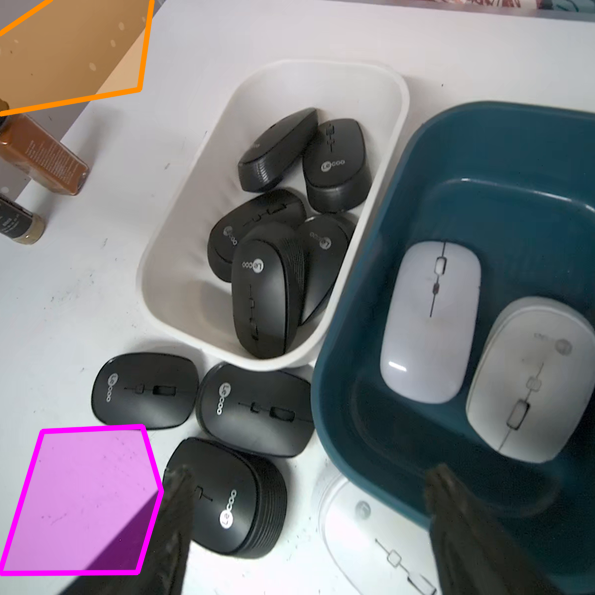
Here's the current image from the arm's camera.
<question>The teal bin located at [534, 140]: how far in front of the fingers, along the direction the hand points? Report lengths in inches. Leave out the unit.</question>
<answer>7.5</answer>
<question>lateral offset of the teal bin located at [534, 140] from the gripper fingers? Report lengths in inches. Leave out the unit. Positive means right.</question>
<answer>6.1</answer>
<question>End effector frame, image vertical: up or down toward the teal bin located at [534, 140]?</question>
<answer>up</answer>
